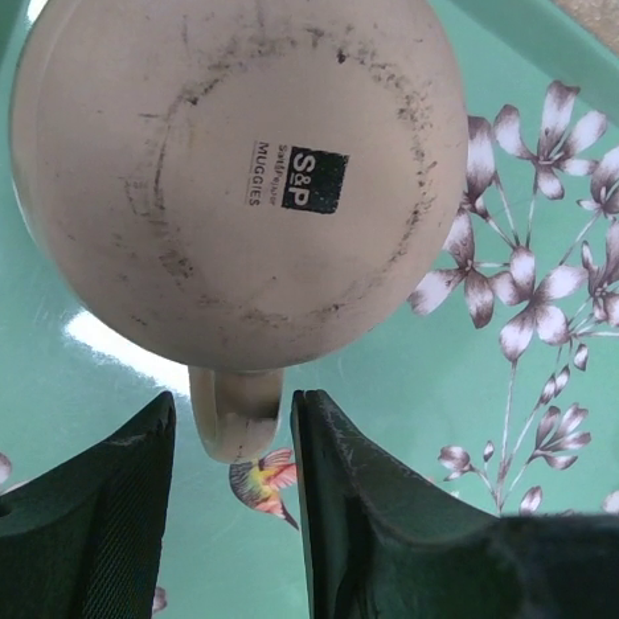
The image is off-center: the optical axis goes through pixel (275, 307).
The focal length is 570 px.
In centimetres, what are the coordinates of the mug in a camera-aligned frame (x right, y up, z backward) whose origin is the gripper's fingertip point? 0.1, 4.7, 5.6
